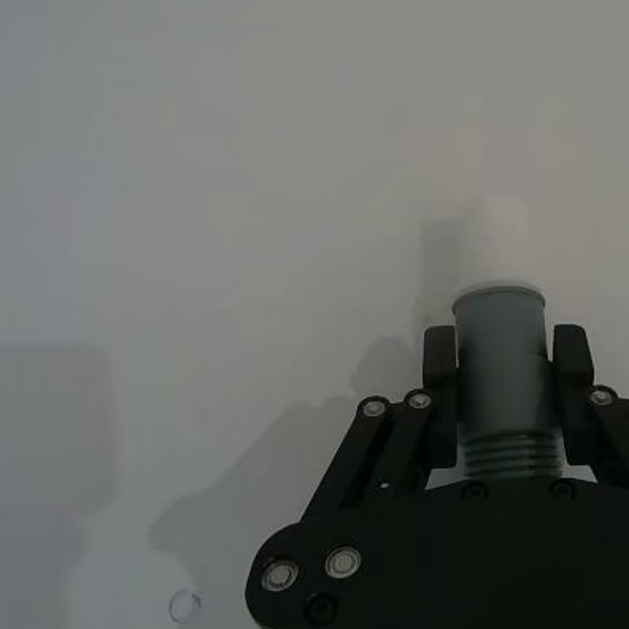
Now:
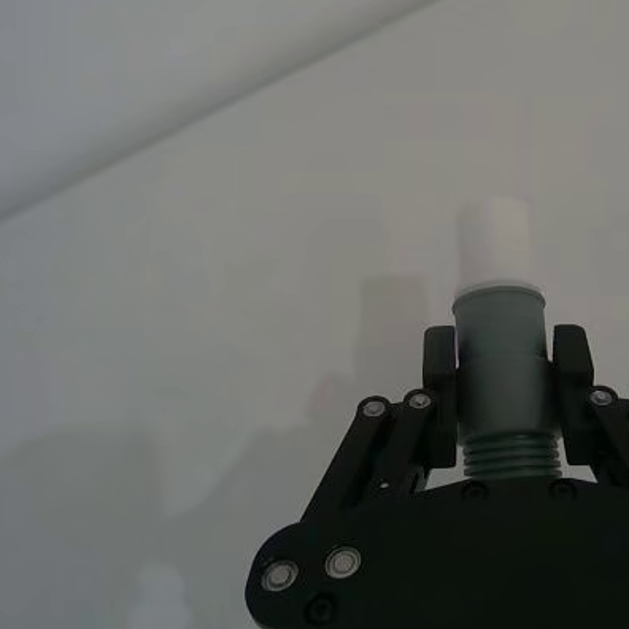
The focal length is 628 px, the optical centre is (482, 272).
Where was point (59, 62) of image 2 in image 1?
out of view
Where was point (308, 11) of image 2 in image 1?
out of view
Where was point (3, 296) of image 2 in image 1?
out of view
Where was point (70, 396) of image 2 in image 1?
out of view
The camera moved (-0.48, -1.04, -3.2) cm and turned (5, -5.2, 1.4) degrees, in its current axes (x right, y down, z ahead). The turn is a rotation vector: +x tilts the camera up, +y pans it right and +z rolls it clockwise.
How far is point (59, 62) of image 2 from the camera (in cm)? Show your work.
In image 1: out of view, so can't triangulate
Depth by eye: about 20.8 cm
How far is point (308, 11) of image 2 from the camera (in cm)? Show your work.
In image 1: out of view, so can't triangulate
Depth by eye: about 24.6 cm
